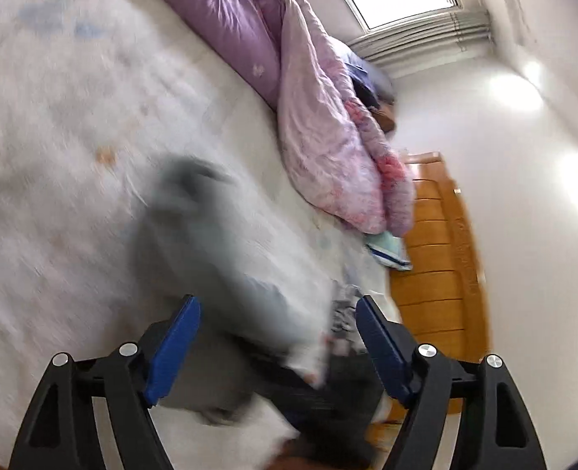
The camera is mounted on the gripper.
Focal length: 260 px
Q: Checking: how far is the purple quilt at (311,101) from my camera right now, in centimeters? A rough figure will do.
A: around 57 cm
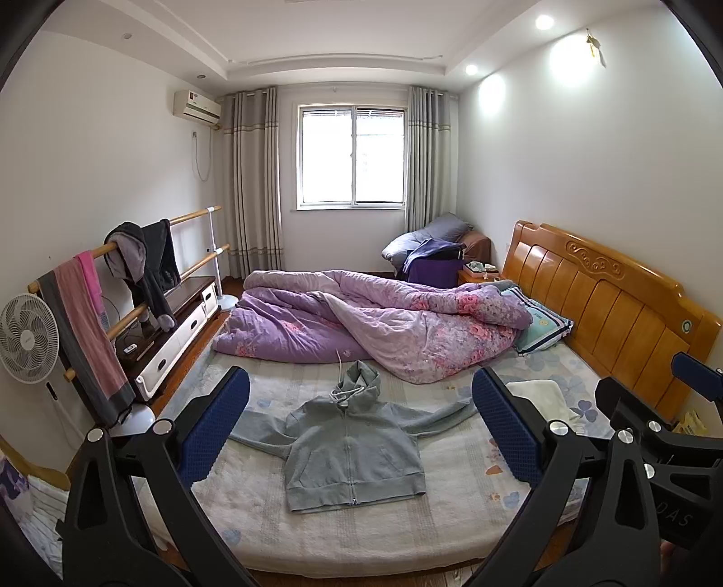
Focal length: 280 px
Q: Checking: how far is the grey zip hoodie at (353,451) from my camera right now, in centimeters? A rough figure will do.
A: around 78 cm
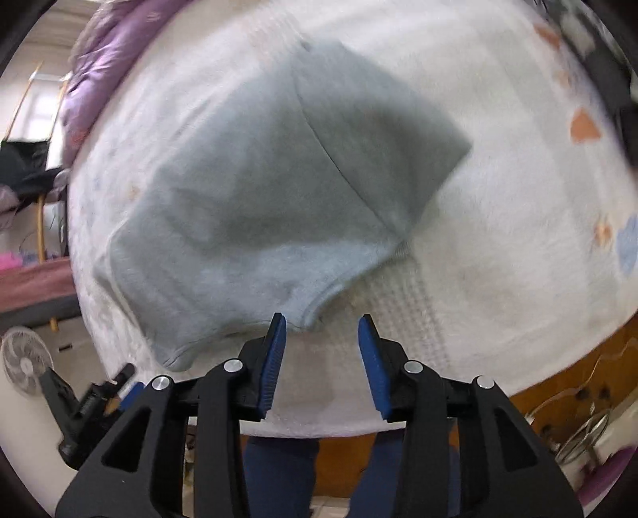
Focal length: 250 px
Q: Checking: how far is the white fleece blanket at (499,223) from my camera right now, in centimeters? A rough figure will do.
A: around 20 cm
